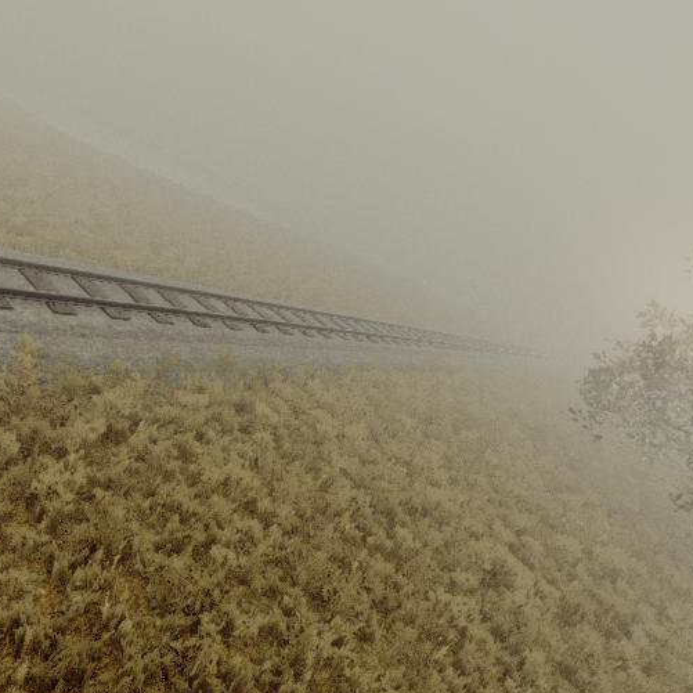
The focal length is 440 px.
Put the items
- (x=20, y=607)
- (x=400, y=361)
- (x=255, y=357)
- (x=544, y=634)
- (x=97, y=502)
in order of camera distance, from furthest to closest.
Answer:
1. (x=400, y=361)
2. (x=255, y=357)
3. (x=544, y=634)
4. (x=97, y=502)
5. (x=20, y=607)

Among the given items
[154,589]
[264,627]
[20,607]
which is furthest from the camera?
[264,627]

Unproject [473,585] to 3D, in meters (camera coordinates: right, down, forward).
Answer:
(2.36, 4.42, 8.02)

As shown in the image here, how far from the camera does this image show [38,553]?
4.92m

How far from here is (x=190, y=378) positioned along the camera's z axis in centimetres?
959

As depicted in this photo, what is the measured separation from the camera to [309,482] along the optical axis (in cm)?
804

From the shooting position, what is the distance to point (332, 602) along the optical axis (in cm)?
602

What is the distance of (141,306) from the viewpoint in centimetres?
1041

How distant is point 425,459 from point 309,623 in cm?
601

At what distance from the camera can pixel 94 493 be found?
5.83 m

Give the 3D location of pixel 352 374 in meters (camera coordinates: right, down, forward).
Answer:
(0.20, 0.89, 13.90)

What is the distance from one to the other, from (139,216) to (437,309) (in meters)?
30.9

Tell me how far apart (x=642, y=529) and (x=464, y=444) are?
19.5 ft

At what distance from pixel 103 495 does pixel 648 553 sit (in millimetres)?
13375

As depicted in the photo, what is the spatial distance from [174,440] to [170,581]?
2868 mm

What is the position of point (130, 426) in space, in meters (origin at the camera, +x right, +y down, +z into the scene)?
(-3.66, 1.38, 7.61)

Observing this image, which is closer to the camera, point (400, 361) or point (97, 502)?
point (97, 502)

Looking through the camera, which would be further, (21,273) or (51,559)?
(21,273)

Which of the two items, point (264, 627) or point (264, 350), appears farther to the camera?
point (264, 350)

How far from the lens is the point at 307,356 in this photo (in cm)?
1373

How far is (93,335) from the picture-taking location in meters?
8.88

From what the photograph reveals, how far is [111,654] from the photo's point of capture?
14.6ft

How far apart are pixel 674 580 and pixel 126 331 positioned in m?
14.8
